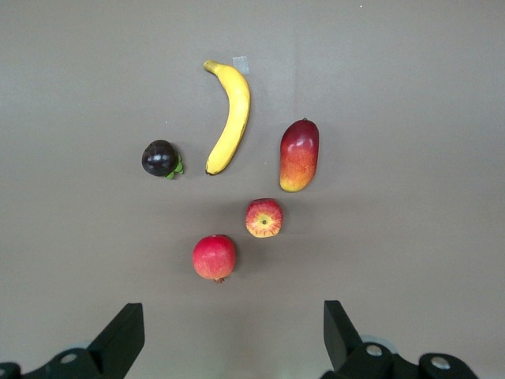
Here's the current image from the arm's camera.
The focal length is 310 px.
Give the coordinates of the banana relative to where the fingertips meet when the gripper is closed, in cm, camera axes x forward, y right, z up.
(33.1, -2.4, 24.0)
